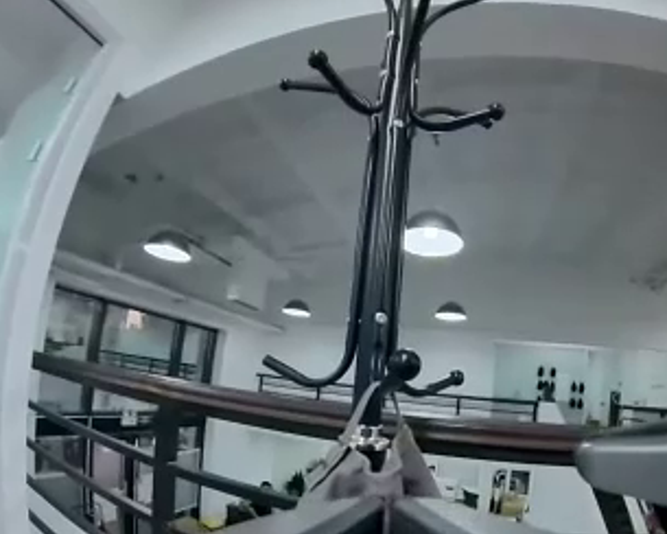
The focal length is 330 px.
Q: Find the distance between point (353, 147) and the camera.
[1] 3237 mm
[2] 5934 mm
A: 1
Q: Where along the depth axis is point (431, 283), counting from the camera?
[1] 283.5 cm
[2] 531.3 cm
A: 2
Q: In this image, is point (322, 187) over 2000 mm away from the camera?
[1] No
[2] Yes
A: 2
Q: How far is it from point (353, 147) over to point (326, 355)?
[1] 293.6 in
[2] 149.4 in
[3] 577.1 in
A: 2
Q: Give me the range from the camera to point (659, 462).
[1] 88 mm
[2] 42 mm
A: 1
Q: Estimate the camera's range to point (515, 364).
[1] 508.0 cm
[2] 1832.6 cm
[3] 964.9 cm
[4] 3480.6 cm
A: 1
